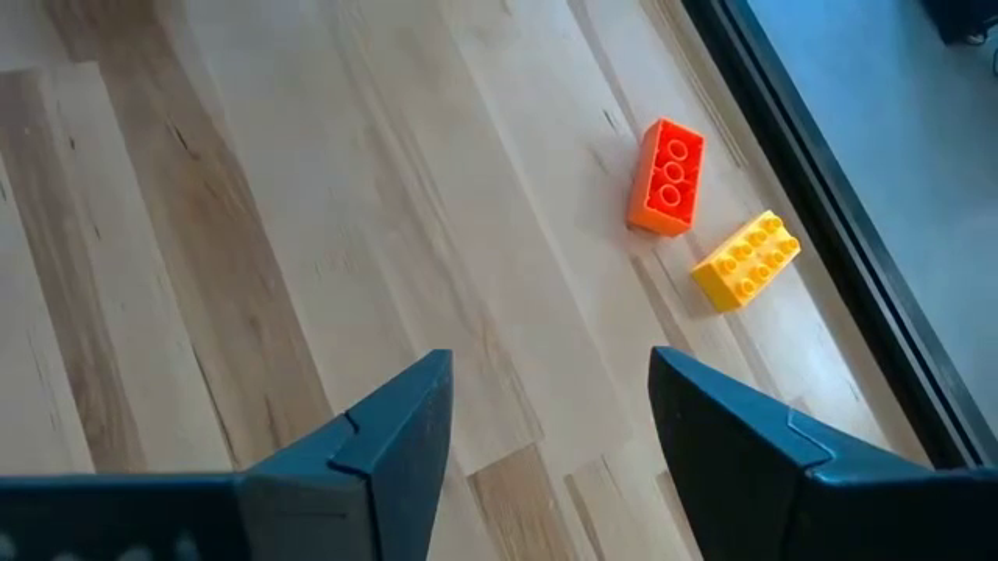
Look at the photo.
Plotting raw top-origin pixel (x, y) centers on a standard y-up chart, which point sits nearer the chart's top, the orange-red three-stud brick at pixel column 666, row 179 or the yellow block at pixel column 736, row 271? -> The yellow block
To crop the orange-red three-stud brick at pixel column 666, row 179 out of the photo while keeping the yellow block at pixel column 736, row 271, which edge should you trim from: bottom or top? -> Top
